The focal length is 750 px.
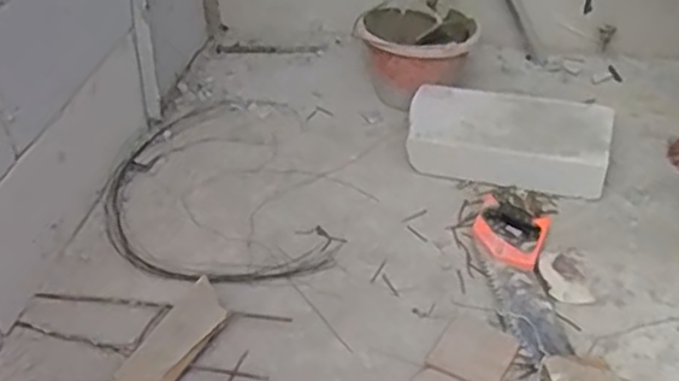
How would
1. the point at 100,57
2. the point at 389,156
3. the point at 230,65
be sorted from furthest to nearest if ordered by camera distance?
1. the point at 230,65
2. the point at 389,156
3. the point at 100,57

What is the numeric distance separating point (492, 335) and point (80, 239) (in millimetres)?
680

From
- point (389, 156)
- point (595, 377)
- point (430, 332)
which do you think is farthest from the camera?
point (389, 156)

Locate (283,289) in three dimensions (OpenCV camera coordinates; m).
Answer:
(-0.084, 0.149, 1.126)

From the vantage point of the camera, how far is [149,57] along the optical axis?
55.14 inches

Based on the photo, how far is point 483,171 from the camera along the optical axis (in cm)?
131.1

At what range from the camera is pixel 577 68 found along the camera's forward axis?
5.325 feet

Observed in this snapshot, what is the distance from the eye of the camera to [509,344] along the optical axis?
1.03 metres

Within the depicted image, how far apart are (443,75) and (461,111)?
137 millimetres

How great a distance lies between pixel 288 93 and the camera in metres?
1.58

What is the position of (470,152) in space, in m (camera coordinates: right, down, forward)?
(0.225, -0.065, 1.318)

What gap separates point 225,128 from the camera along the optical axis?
4.769ft

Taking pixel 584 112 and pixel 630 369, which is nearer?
pixel 630 369

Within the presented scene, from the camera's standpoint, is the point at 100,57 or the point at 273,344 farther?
the point at 100,57

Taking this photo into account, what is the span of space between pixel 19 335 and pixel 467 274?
67.1 cm

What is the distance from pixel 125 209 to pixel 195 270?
0.19m

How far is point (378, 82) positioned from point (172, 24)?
0.42m

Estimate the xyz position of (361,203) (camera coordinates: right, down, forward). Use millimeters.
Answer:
(37, 22, 1274)

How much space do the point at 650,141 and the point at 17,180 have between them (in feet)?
3.55

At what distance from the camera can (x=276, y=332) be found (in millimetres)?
1051

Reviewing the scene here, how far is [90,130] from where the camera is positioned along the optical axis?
1233mm

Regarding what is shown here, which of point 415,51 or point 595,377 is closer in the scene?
point 595,377

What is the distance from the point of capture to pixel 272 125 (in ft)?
4.83
